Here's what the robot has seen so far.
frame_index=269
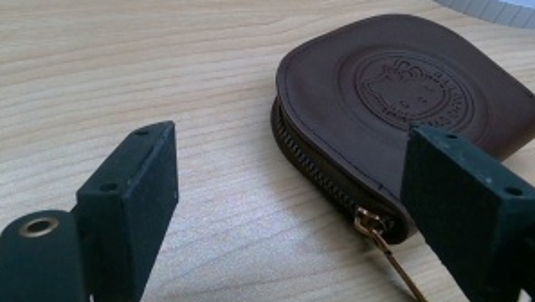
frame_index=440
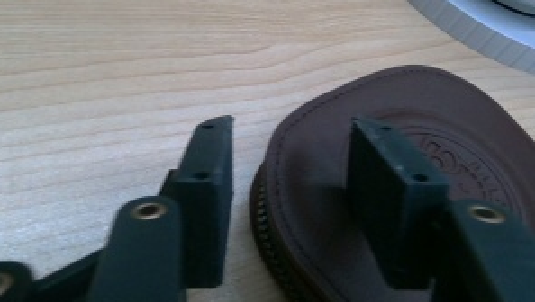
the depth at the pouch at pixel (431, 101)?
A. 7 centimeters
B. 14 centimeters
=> B.
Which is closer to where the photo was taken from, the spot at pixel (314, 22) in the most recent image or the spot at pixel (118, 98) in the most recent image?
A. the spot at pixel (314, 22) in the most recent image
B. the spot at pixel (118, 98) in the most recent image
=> B.
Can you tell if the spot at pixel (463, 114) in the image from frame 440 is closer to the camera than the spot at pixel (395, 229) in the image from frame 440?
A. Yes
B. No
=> B.
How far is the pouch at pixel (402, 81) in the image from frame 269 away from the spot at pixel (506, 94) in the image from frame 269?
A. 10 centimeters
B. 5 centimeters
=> B.
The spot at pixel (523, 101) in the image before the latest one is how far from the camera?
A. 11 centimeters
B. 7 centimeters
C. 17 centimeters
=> C.
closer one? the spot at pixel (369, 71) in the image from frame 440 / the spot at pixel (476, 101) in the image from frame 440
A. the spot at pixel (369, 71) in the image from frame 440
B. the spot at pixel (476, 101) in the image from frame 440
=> B.
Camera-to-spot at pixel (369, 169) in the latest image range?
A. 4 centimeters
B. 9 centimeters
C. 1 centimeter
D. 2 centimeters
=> B.
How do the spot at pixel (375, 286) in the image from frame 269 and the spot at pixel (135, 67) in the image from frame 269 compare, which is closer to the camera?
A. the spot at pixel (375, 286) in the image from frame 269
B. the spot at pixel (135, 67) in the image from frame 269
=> A.
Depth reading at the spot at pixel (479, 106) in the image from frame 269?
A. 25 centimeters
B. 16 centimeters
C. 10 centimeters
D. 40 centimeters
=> B.
